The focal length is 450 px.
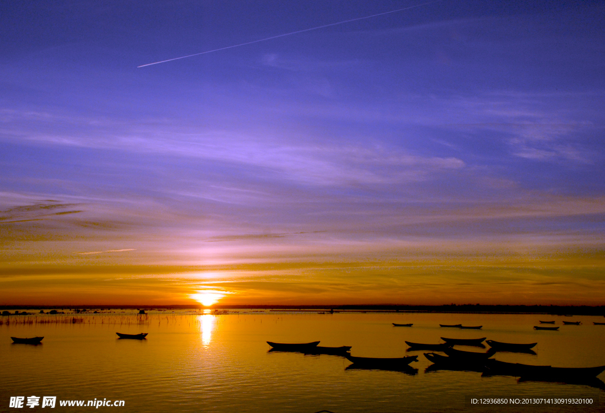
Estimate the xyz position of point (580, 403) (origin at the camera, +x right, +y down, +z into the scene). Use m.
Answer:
(16.29, 11.53, 26.45)

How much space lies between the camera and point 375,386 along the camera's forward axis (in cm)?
2995

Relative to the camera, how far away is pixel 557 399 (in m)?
27.3

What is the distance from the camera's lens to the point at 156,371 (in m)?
34.9

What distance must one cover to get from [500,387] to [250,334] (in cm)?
4506

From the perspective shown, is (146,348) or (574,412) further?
(146,348)

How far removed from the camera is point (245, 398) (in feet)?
86.2

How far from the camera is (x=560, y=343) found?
59.4 meters

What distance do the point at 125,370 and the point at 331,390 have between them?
16.8 meters

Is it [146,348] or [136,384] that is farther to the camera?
[146,348]

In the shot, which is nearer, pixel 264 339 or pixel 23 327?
pixel 264 339

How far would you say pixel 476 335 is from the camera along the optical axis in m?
70.1

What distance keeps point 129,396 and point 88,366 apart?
12905 millimetres

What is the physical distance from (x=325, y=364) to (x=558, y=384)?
18.0 metres

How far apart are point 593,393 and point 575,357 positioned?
18896mm

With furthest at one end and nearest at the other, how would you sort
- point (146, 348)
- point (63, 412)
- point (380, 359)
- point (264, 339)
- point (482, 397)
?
point (264, 339), point (146, 348), point (380, 359), point (482, 397), point (63, 412)

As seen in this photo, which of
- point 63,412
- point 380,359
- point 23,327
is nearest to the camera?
point 63,412

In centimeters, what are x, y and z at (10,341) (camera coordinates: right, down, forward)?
(-3521, 1634, 5450)

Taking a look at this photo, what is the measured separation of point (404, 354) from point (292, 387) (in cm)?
2064

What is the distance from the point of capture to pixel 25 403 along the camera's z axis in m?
24.3

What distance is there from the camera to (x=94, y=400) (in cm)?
2511

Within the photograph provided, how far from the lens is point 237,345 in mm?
53906

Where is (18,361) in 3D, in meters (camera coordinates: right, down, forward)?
(-24.54, 13.35, 38.94)
